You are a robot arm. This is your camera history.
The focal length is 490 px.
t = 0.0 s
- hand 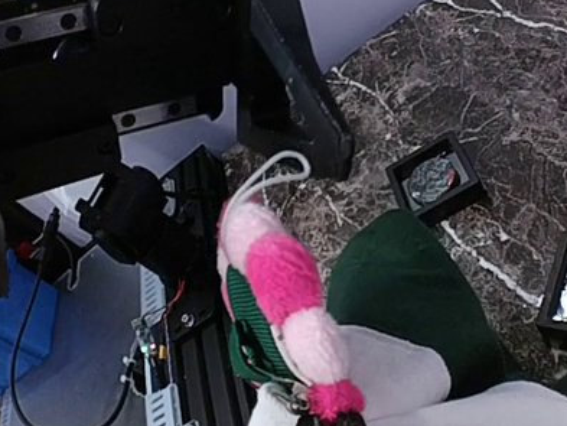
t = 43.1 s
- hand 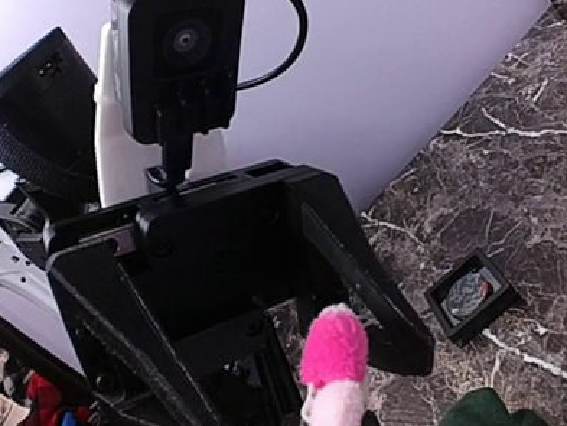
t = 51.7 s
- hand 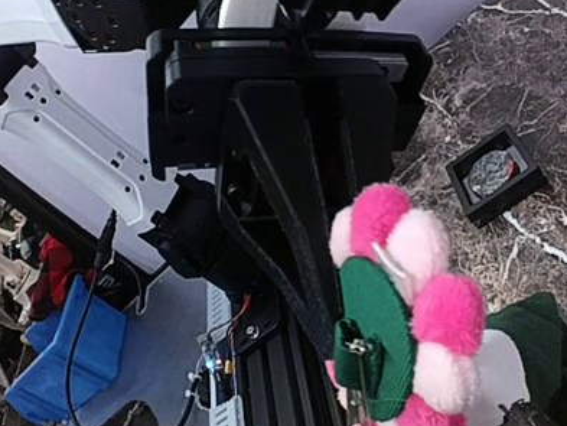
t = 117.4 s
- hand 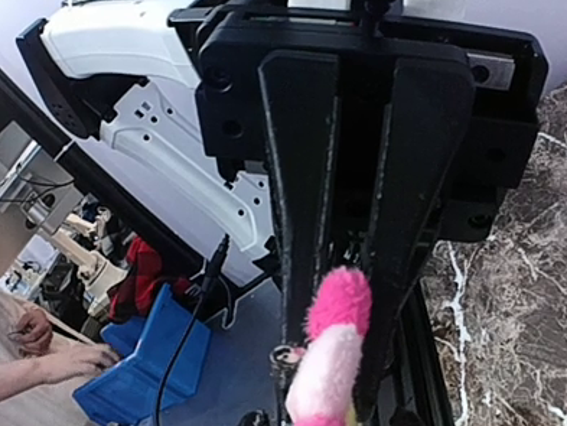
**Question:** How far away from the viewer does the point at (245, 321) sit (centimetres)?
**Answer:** 72.4cm

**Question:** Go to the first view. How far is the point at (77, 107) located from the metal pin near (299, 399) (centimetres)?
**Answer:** 12.9cm

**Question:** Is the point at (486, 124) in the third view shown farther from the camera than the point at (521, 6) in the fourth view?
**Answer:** no

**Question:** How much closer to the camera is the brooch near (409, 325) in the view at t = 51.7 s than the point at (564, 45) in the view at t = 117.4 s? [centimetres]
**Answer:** 45.2cm

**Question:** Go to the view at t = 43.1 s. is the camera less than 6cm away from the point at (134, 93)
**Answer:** no

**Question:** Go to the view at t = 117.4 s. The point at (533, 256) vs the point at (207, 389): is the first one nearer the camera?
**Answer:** yes

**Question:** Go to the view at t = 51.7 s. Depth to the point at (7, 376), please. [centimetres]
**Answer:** 309.6cm

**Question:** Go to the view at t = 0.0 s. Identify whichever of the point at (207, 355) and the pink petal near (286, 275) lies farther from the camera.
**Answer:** the point at (207, 355)

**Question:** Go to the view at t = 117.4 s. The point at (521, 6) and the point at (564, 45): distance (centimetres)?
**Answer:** 8.4cm

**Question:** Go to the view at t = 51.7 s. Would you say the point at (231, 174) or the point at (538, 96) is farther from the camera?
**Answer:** the point at (538, 96)

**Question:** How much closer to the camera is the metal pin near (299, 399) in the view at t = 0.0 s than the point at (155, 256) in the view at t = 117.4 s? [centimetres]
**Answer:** 65.3cm

